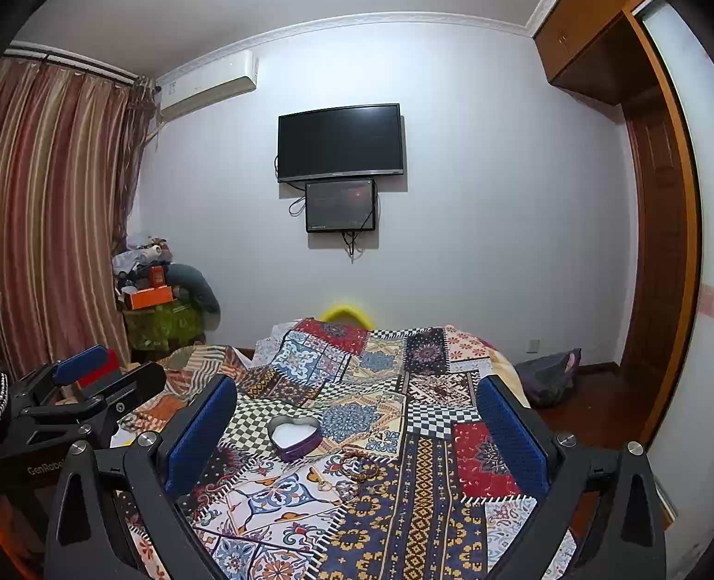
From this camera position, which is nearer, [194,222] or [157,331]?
[157,331]

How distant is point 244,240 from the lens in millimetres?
1738

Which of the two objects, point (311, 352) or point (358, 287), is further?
point (358, 287)

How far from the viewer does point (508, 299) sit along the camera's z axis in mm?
1571

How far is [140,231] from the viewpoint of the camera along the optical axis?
1.848 m

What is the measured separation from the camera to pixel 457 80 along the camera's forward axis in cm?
135.1

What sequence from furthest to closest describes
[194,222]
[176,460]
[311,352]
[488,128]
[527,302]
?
1. [194,222]
2. [527,302]
3. [488,128]
4. [311,352]
5. [176,460]

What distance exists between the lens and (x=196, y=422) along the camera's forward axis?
0.246 feet

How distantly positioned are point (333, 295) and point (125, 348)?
1508mm

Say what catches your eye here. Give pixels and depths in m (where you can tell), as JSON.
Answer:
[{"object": "air conditioner", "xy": [209, 85], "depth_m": 1.432}, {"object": "striped curtains", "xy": [52, 214]}]

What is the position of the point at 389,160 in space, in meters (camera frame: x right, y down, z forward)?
(0.180, -0.714, 1.465)

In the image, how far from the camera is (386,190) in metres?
1.562

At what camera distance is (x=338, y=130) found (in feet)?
4.800

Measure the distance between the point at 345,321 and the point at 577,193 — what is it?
1.724 meters

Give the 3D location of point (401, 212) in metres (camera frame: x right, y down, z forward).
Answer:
(0.252, -0.440, 1.572)

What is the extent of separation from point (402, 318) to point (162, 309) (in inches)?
57.87

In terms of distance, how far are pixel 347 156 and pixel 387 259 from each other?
637 millimetres

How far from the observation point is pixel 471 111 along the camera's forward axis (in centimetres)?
138.6
